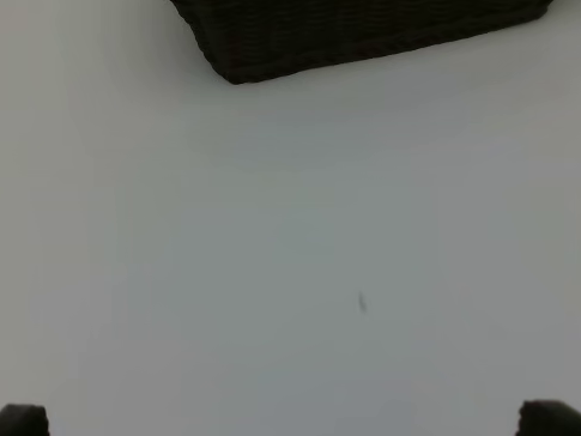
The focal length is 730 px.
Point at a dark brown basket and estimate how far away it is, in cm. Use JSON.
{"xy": [279, 16], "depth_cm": 45.4}
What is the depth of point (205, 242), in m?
0.431
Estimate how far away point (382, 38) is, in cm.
49.1
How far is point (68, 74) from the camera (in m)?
0.530
